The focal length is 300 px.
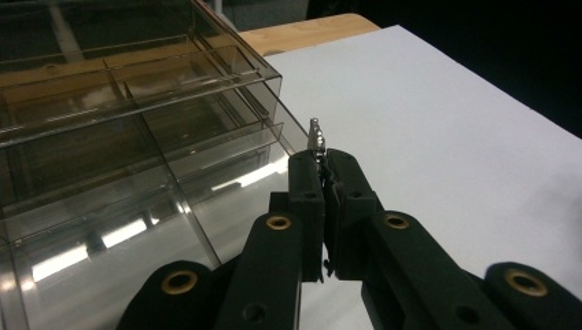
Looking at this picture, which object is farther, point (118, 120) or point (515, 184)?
point (515, 184)

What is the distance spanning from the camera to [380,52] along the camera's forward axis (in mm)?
446

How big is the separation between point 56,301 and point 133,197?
79 mm

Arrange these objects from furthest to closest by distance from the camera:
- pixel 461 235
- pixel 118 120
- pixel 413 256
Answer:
1. pixel 461 235
2. pixel 118 120
3. pixel 413 256

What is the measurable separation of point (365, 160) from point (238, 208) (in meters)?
0.138

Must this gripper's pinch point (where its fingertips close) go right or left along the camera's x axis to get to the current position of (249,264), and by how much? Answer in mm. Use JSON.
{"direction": "left", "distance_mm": 18}

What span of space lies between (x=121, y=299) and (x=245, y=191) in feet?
0.371

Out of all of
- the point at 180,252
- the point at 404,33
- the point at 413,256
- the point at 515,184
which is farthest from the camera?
the point at 404,33

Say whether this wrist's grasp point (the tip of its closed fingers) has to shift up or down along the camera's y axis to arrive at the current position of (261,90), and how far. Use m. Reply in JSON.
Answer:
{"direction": "up", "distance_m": 0.054}

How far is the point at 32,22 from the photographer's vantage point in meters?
0.201

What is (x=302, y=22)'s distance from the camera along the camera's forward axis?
505mm

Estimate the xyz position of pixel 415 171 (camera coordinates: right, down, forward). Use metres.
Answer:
(0.126, 0.006, 0.303)

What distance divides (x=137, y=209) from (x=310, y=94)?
0.761 feet

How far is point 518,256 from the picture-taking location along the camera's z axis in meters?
0.259

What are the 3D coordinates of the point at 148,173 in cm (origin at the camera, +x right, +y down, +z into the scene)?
(-8.5, 0.5, 17.9)

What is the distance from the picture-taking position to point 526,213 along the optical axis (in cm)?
29.3

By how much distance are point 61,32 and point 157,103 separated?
0.430 ft

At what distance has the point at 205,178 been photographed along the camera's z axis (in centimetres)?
21.6

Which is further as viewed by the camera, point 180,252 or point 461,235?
point 461,235

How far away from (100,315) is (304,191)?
0.574 feet

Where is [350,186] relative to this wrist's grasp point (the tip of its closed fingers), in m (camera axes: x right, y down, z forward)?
(0.007, -0.002, -0.029)

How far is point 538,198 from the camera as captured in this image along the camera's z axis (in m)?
0.308

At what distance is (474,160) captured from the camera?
1.083 feet

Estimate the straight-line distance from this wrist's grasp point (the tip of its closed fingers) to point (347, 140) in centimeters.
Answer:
21.0

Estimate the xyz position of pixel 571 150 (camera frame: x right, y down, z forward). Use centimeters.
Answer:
(35.3, -1.9, 37.2)

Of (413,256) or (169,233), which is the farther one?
(169,233)

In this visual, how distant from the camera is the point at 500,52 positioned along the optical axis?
0.812 meters
